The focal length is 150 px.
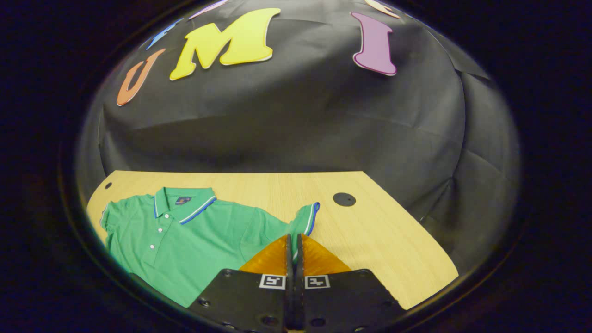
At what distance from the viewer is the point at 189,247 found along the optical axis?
15.5cm

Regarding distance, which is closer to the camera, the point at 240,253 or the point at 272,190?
the point at 240,253

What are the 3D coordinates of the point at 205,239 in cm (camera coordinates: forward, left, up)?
(18.1, 15.0, -12.6)

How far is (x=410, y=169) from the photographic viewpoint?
0.399 meters

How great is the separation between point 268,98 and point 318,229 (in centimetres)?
35.9

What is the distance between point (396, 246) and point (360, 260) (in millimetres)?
86

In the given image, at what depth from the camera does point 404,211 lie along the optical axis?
285mm

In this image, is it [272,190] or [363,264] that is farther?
[272,190]

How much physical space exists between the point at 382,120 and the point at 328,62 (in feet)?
0.812

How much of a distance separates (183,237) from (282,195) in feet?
0.777

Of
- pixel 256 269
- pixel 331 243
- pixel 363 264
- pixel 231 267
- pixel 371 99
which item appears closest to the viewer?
pixel 256 269

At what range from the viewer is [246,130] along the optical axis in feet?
1.243

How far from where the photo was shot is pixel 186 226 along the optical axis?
19.2cm

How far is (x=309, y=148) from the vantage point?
0.430m

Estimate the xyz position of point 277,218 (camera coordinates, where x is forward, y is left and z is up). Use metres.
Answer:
(0.265, 0.037, -0.101)

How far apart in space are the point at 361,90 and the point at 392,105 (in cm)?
11.5

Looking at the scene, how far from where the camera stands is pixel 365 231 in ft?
0.777

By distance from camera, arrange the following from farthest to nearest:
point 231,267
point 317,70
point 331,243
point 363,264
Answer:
point 317,70 → point 331,243 → point 363,264 → point 231,267

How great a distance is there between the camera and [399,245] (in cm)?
19.5

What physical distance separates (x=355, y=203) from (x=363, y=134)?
0.237m

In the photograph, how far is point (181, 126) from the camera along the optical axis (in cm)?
32.5

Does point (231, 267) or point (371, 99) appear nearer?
point (231, 267)

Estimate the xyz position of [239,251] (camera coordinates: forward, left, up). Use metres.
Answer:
(0.179, 0.086, -0.138)
